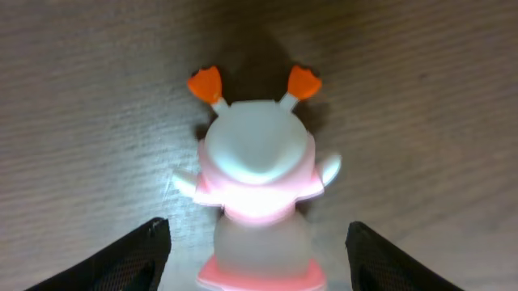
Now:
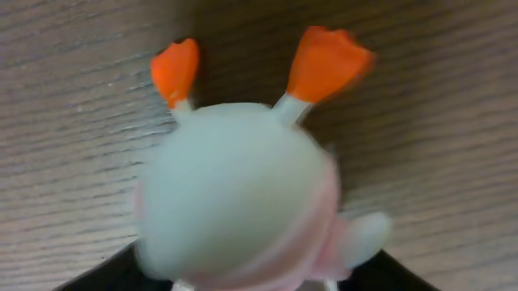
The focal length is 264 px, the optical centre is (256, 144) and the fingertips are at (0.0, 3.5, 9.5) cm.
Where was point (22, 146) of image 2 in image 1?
[84, 140]
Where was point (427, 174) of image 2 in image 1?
[356, 151]
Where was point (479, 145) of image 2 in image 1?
[385, 132]
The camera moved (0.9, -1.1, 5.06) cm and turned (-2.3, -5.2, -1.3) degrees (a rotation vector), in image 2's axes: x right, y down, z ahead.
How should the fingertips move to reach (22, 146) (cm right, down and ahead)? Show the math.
In image 1: (84, 140)
Lens distortion: small
Without the rotation = (84, 140) rotated by (2.3, 5.2, 1.3) degrees = (116, 126)
Shift in x = 116 - 22 = 94 px
Pixels from centre = 116 - 256 = -140 px
Depth = (focal length * move right - pixels from centre * move ahead) / shift = (264 * 0.9 - (-140) * 5.06) / 94 = (237.6 - (-708.4)) / 94 = 946 / 94 = 10.1 cm
Right of the camera = (x - centre x) * depth / focal length = (22 - 256) * 10.1 / 264 = -9.0 cm
Down from the camera = (y - centre y) * depth / focal length = (146 - 144) * 10.1 / 264 = 0.1 cm
From the fingertips = (right, down, depth) - fingertips = (-9.0, 0.1, 10.1) - (0.0, 3.5, 9.5) = (-9.0, -3.4, 0.6) cm
Between the fingers? no
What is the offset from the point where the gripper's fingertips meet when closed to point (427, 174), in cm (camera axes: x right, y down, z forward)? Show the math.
In image 1: (356, 151)
Lens distortion: small
Without the rotation = (356, 151) rotated by (2.3, 5.2, 1.3) degrees = (384, 143)
Shift in x = 384 - 427 = -43 px
Pixels from centre = 384 - 256 = 128 px
Depth = (focal length * move right - pixels from centre * move ahead) / shift = (264 * 0.9 - 128 * 5.06) / (-43) = (237.6 - 647.68) / (-43) = -410.08 / (-43) = 9.5 cm
Right of the camera = (x - centre x) * depth / focal length = (427 - 256) * 9.5 / 264 = 6.2 cm
Down from the camera = (y - centre y) * depth / focal length = (174 - 144) * 9.5 / 264 = 1.1 cm
From the fingertips = (right, down, depth) - fingertips = (6.2, 1.1, 9.5) - (0.0, 3.5, 9.5) = (6.2, -2.4, 0.0) cm
Between the fingers? no
